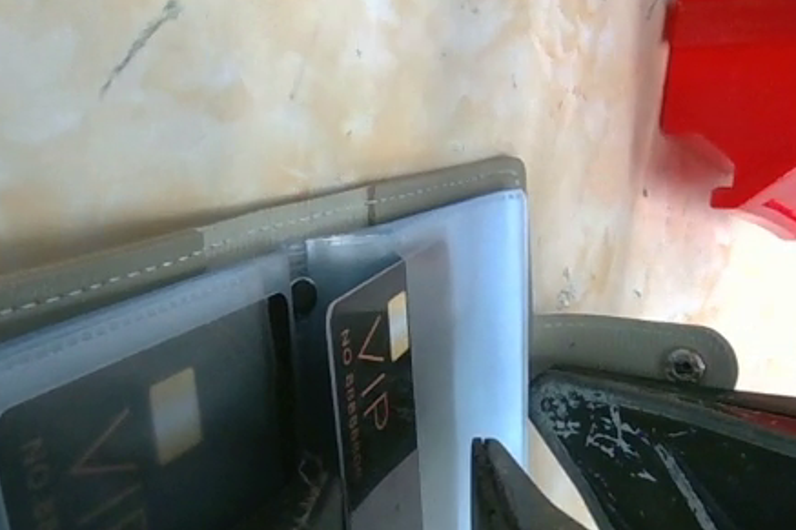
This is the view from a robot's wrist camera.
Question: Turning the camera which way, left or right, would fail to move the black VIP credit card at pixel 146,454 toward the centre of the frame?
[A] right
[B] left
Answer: [A]

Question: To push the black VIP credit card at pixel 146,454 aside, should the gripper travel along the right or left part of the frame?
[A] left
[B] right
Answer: [A]

